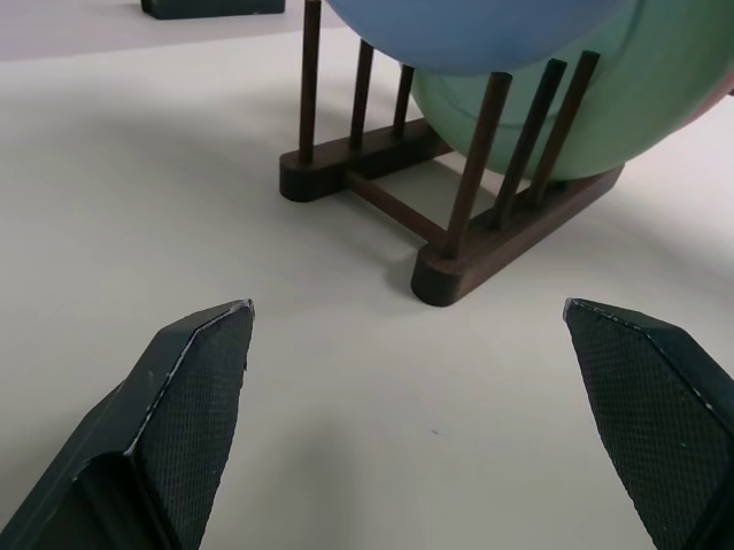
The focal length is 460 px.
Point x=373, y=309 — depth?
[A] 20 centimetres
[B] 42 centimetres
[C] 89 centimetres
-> A
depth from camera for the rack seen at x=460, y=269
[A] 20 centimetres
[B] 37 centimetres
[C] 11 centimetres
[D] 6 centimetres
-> A
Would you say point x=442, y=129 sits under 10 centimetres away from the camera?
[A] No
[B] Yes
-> A
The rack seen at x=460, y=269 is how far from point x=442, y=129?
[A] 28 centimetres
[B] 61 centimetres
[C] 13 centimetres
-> C
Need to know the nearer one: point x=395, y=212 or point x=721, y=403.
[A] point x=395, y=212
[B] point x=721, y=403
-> B
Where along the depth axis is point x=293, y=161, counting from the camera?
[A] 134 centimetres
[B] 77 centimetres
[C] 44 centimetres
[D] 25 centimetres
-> D
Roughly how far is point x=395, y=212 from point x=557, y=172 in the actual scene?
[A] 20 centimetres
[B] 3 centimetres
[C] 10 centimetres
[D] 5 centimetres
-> C
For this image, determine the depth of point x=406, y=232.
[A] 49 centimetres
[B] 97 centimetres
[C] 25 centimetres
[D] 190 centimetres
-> C
